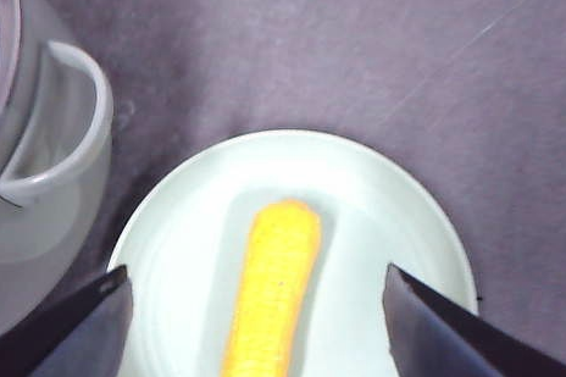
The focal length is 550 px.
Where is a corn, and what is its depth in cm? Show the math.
Pixel: (282, 248)
Edge pixels: (233, 318), (293, 332)
Size in pixels = √((293 − 233)² + (332 − 318)²) = 62 px
Real size ≈ 3.2 cm
Depth = focal length × real size ÷ size in pixels = 550 × 3.2 ÷ 62 = 28.4 cm
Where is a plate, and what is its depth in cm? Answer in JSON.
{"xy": [182, 242], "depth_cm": 33.3}
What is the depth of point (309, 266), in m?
0.297
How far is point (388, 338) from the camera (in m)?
0.116
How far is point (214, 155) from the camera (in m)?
0.333
